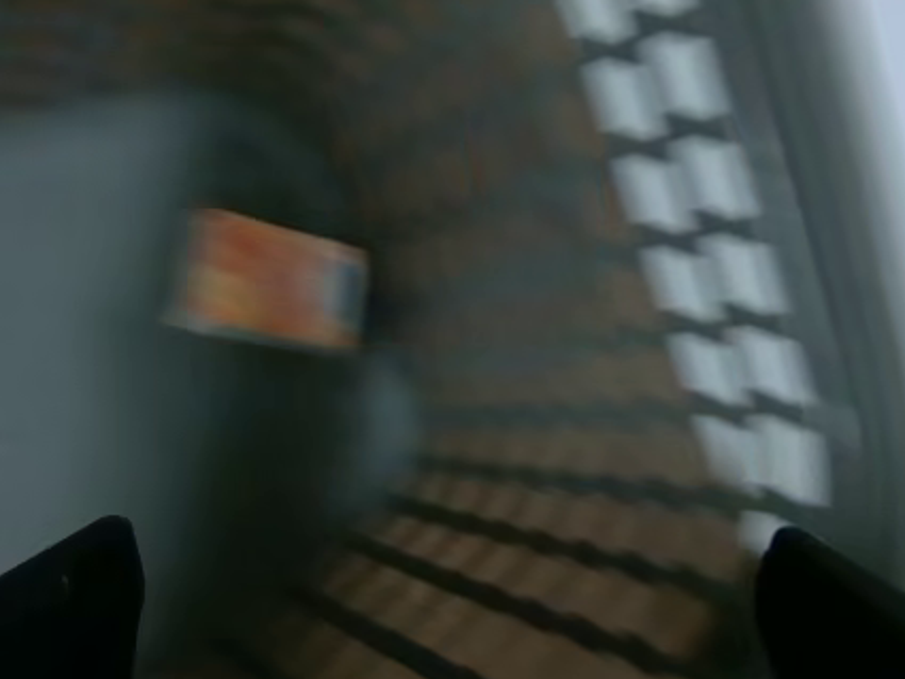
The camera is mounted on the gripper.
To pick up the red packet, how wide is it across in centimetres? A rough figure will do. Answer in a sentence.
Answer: The true width of the red packet is 5 centimetres.
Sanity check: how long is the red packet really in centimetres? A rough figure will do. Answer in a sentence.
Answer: The true length of the red packet, not its pixel size, is 8 centimetres.
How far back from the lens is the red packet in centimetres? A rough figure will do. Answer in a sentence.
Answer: The z-distance from the camera to the red packet is 32 centimetres.
